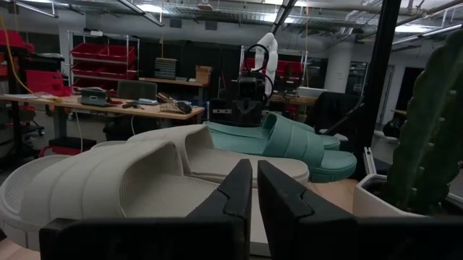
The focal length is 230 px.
The teal slide at <259, 133> is positioned to the gripper's right.
The teal slide at <259, 133> lies ahead of the gripper tips, along the gripper axis, by 33.6 centimetres.
